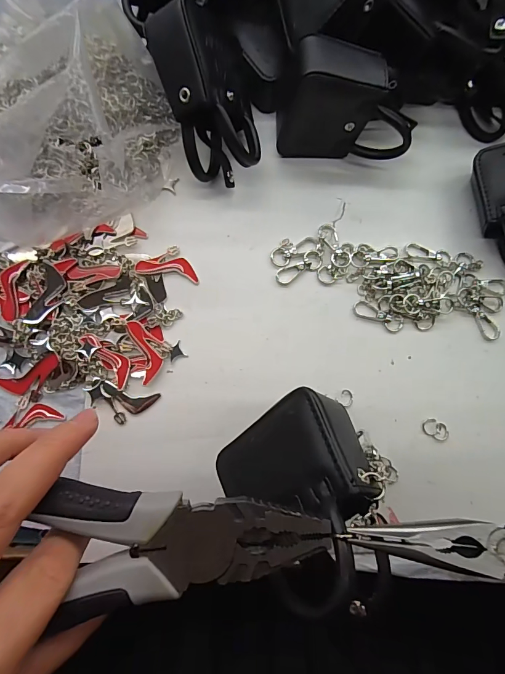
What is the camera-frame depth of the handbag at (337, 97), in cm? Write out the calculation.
Opposite edges: (276, 121), (415, 122)
True span parallel to the image plane: about 10.5 cm
Apparent span = sqrt((415 - 276)^2 + (122 - 121)^2) = 139 px
Focal length: about 360 px
Distance = focal length * true span / apparent span = 360 * 10.5 / 139 = 27.2 cm
